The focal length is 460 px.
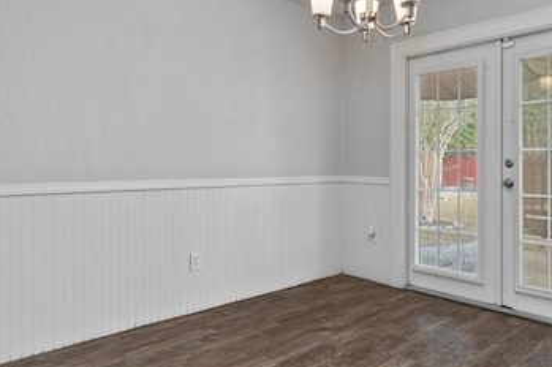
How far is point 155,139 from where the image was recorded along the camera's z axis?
319 cm

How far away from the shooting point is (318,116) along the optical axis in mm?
4110

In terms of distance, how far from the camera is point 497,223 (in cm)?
318

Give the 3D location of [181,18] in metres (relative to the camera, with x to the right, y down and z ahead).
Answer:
(-0.65, -1.16, 3.27)

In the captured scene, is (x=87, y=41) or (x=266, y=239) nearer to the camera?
(x=87, y=41)

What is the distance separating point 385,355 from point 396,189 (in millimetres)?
1621

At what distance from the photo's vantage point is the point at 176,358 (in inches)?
103

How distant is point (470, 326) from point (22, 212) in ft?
9.05

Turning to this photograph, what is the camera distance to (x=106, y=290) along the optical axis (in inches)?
118

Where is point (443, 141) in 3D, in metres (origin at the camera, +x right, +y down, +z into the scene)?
(1.34, -0.33, 3.52)

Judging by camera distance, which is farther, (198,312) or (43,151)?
(198,312)

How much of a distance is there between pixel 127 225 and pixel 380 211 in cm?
206

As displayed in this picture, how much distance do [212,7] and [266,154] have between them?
119 centimetres

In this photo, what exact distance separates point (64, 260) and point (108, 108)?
943mm

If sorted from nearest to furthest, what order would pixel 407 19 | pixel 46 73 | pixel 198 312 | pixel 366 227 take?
pixel 407 19 < pixel 46 73 < pixel 198 312 < pixel 366 227

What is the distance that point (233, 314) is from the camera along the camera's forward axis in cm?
333

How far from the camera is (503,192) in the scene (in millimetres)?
3142

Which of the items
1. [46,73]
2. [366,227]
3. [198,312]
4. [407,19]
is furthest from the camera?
[366,227]

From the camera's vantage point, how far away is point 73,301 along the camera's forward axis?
9.44 feet

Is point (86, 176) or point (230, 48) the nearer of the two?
point (86, 176)

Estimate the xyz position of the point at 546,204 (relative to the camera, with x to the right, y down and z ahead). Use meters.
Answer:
(1.82, 0.14, 2.91)

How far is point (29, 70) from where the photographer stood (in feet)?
8.89

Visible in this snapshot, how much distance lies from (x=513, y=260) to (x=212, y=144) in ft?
7.62
